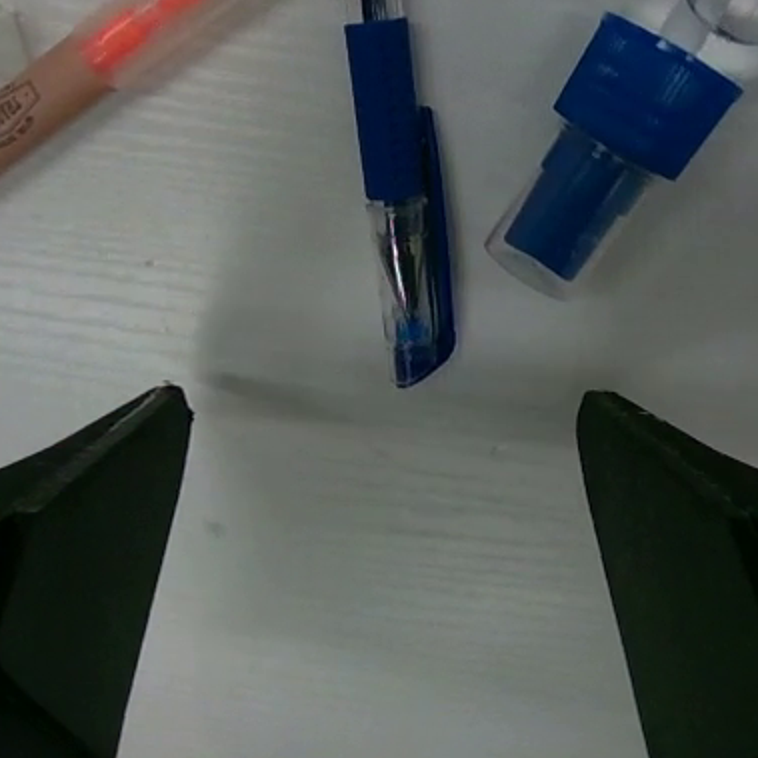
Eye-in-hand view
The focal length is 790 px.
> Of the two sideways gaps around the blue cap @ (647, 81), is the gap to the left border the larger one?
yes
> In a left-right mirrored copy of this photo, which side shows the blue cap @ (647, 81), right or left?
left
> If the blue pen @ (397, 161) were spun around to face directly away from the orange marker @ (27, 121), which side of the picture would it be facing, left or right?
right
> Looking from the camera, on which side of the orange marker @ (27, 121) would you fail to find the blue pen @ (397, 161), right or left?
left
